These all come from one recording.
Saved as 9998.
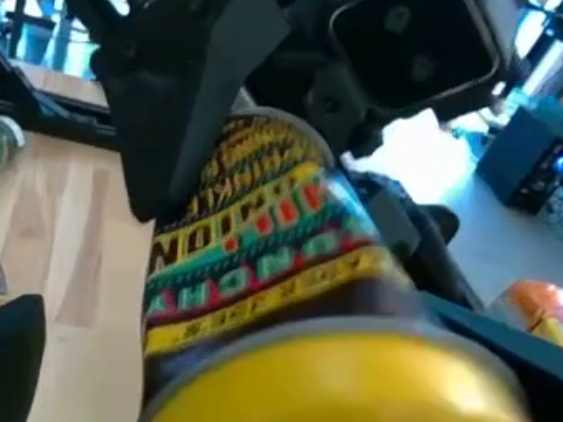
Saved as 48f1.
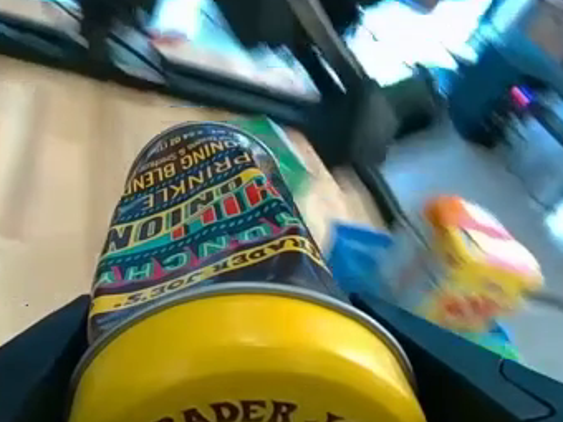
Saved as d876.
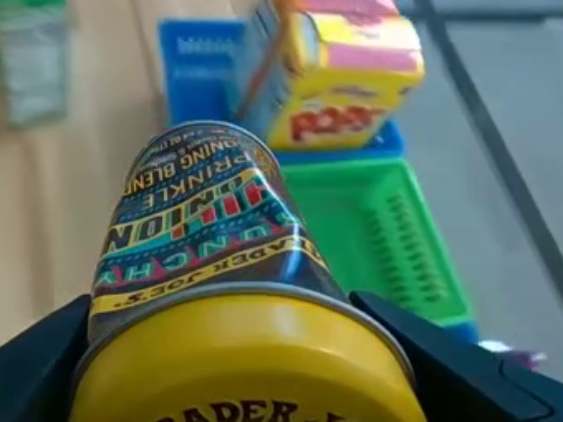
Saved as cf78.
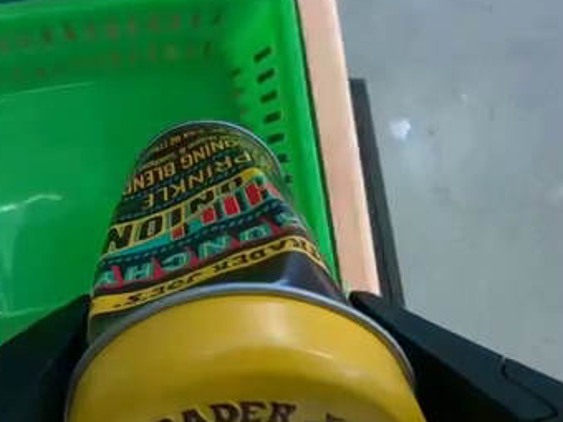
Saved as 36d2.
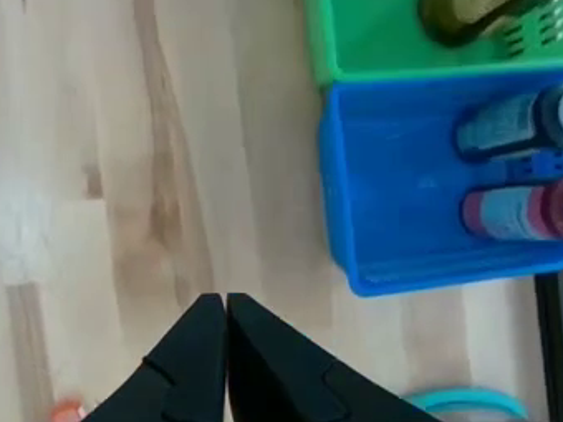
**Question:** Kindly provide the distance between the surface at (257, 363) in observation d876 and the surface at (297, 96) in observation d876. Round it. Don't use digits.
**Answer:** ten inches

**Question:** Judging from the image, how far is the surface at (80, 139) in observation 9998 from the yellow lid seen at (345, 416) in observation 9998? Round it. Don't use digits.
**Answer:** twenty-four inches

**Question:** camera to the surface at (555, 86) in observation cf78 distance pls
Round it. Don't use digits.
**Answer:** forty-nine inches

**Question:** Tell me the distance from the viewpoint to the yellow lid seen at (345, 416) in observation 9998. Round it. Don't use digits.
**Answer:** two inches

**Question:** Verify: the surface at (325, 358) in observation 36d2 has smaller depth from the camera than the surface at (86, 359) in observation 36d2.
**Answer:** yes

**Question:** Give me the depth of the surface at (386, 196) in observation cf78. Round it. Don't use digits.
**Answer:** forty-five inches

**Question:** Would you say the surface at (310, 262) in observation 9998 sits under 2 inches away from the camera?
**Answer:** no

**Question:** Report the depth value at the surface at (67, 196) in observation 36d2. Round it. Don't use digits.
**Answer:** twelve inches

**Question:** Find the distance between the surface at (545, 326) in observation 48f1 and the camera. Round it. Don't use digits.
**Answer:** ninety-three inches

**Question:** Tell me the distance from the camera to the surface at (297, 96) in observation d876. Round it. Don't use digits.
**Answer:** twelve inches

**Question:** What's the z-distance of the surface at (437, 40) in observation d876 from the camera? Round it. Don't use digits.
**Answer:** seventy-five inches

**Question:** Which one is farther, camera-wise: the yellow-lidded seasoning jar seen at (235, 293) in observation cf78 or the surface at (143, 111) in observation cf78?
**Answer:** the surface at (143, 111) in observation cf78

